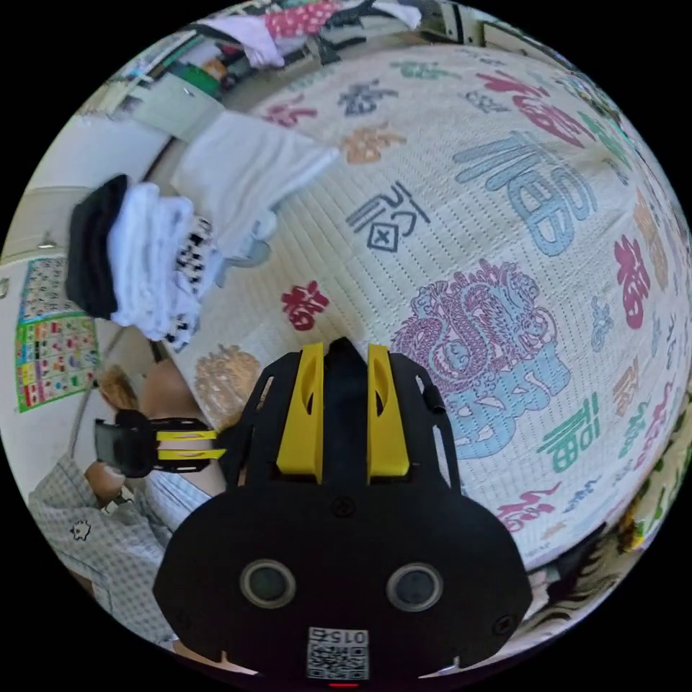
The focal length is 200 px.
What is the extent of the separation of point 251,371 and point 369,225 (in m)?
0.20

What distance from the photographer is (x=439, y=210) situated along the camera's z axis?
13.6 centimetres

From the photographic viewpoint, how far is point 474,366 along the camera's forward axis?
15.5 centimetres

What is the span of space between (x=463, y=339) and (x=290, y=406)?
0.15m

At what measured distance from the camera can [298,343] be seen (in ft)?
0.65

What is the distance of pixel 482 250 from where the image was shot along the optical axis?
13.4cm

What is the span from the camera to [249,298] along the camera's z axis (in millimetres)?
205

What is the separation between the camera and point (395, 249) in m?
0.15

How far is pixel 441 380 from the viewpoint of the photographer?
0.17m

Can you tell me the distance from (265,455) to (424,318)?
150 mm

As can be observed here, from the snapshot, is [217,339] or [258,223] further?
[217,339]

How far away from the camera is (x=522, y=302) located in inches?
5.18

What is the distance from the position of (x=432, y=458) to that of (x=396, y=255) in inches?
5.99

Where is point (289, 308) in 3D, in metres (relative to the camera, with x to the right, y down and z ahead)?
(-0.058, -0.043, 0.193)

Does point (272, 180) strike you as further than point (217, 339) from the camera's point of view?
No

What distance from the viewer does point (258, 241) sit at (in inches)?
7.24

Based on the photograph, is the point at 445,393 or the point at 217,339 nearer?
the point at 445,393

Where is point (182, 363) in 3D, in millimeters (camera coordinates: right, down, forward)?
(-264, 19, 260)

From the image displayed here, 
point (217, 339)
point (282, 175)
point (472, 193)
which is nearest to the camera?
point (472, 193)

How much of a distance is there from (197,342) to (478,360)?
0.34 metres

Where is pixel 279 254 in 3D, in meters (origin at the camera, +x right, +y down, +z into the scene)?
(-0.069, -0.099, 0.184)

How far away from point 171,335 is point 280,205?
22.0 centimetres

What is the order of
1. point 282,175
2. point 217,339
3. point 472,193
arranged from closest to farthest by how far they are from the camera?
point 472,193 < point 282,175 < point 217,339
